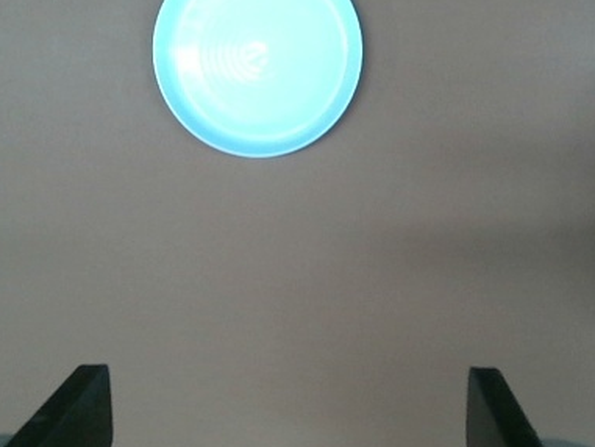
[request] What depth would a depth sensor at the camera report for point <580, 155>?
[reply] 53.3 centimeters
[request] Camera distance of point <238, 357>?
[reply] 60.1 centimeters
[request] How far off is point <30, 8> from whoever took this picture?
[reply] 54.8 centimeters
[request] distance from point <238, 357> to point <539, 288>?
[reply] 29.4 centimeters
